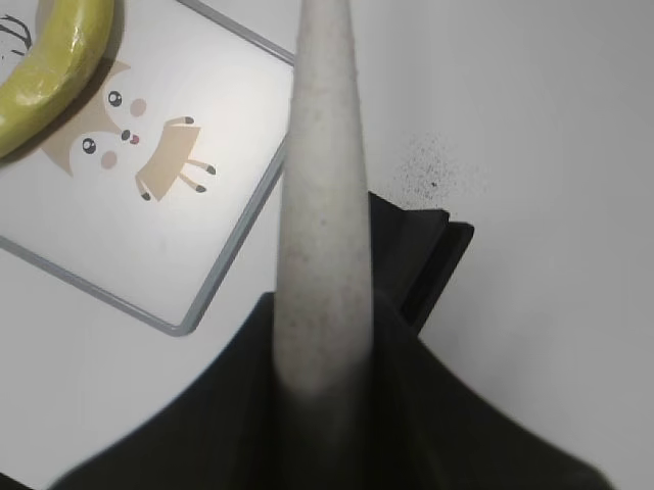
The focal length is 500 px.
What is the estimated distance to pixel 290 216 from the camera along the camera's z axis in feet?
0.315

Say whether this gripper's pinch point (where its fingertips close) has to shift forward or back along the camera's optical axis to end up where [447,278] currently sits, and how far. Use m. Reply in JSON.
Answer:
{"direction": "forward", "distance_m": 0.131}

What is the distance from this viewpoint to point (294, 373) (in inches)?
3.56

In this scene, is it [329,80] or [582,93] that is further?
[582,93]

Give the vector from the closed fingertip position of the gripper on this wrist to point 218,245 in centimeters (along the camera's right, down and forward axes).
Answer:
(-7.9, -1.1, 24.3)

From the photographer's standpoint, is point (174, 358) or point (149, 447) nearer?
point (149, 447)

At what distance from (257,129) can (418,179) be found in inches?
4.86

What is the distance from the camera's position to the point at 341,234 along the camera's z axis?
0.307 feet

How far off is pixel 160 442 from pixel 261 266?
0.309 m

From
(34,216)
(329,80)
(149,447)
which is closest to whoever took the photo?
(149,447)

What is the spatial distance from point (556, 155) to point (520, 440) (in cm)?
34.8

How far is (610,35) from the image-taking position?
14.50 inches

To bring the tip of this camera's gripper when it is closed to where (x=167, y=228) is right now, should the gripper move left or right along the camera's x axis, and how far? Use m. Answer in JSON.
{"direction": "left", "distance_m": 0.116}

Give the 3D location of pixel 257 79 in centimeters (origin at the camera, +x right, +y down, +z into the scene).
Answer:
(-5.1, -10.5, 35.9)

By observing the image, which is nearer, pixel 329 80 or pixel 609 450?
pixel 329 80

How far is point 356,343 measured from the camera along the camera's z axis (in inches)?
3.63

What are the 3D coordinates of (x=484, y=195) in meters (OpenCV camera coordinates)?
(0.115, -0.023, 0.372)

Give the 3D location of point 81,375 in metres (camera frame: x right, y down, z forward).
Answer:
(-0.182, 0.110, 0.372)

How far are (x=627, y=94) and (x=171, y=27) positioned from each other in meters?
0.333

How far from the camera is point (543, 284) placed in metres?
0.376

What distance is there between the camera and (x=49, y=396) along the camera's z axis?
14.66 inches

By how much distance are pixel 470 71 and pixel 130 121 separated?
0.247 meters

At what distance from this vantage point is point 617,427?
38.2 cm

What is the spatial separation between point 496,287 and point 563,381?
0.288 feet

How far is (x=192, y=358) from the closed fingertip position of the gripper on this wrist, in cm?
28.1

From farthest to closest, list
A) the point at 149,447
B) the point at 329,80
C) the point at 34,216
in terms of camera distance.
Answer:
the point at 34,216, the point at 329,80, the point at 149,447

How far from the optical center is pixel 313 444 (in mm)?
88
